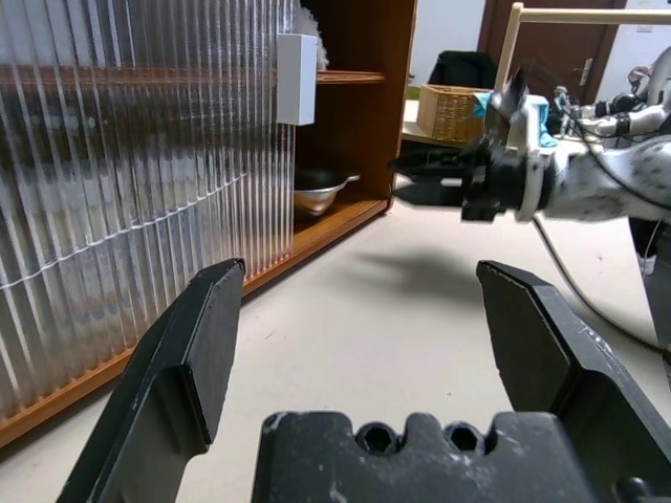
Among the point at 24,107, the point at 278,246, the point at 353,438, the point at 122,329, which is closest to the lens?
the point at 353,438

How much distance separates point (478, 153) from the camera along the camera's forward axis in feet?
1.20

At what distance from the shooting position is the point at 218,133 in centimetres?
25.6

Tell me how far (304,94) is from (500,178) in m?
0.18

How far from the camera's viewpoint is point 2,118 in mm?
160

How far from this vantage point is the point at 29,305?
0.617ft

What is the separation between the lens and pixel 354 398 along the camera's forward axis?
0.24 meters

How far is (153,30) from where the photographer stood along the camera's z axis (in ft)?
0.67

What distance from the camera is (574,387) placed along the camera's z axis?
7.0 cm

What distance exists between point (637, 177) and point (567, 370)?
335mm

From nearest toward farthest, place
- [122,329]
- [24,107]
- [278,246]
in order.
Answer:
[24,107] → [122,329] → [278,246]

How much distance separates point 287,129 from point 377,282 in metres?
0.15

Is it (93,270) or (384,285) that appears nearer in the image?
(93,270)

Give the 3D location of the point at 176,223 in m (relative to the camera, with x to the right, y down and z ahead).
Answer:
(-0.095, -0.017, 0.246)

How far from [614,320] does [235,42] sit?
349 millimetres

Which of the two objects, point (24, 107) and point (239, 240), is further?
point (239, 240)

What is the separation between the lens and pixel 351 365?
0.27m

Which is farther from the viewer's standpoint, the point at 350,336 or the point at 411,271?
the point at 411,271

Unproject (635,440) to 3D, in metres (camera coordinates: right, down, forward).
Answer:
(0.046, 0.029, 0.062)

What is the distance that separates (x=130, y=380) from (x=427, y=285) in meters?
0.32

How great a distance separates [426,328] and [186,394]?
261 millimetres

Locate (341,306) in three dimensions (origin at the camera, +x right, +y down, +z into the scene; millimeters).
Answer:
(4, 43, 332)

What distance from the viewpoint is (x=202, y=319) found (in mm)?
78
